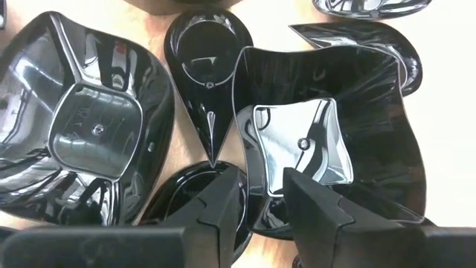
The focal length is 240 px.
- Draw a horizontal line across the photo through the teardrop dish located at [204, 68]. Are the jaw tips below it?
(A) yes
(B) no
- (A) yes
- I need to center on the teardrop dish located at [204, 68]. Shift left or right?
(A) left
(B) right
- (A) left
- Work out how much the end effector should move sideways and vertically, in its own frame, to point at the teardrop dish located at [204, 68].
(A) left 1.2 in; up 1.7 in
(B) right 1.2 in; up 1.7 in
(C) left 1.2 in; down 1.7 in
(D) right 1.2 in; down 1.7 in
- (A) left 1.2 in; up 1.7 in
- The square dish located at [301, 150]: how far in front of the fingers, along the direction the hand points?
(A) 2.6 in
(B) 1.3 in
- (B) 1.3 in
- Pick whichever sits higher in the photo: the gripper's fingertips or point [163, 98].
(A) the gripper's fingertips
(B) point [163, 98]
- (B) point [163, 98]
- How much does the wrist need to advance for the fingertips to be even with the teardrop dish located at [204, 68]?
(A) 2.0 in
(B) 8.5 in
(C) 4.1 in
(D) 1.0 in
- (A) 2.0 in
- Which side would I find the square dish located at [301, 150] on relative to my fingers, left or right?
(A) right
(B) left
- (A) right
